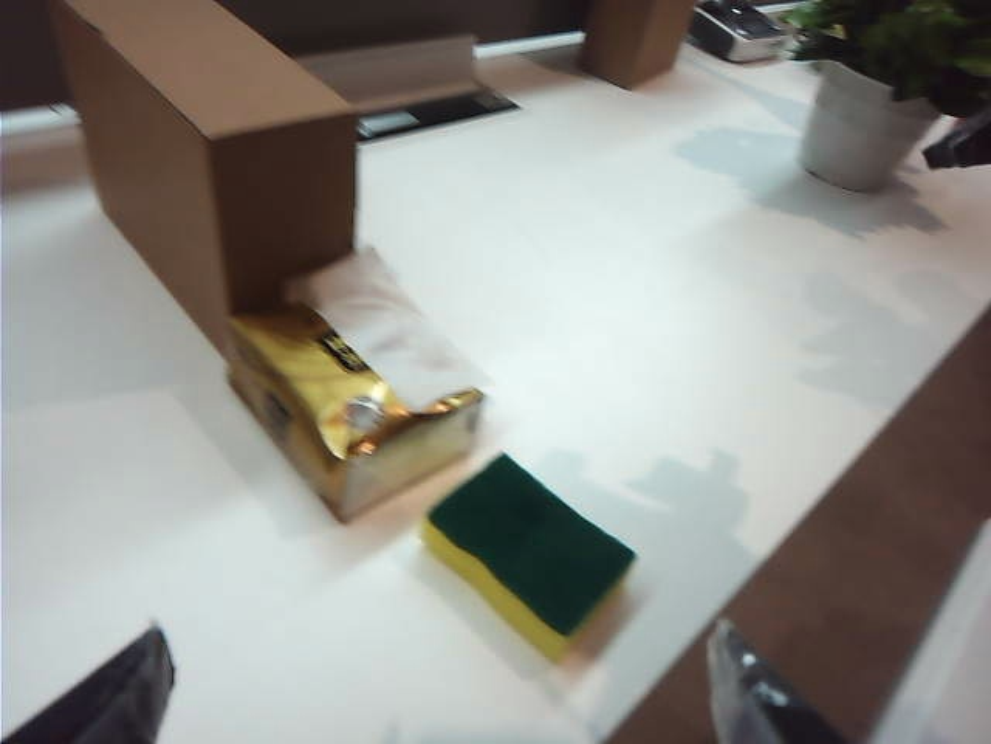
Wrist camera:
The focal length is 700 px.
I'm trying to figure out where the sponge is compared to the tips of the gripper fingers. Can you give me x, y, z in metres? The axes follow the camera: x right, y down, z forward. (0.029, 0.065, 0.283)
